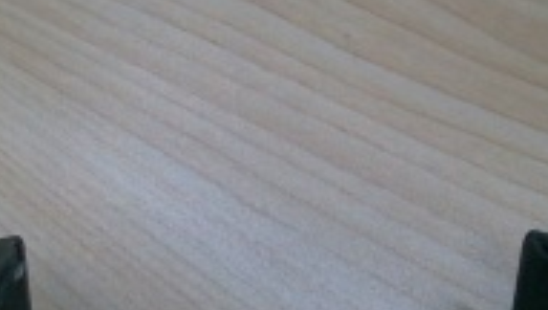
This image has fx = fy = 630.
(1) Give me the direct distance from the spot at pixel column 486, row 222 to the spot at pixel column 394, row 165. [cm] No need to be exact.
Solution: Around 2 cm.
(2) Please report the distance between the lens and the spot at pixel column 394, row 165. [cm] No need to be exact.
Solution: Around 12 cm.
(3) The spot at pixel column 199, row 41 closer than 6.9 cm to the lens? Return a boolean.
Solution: False
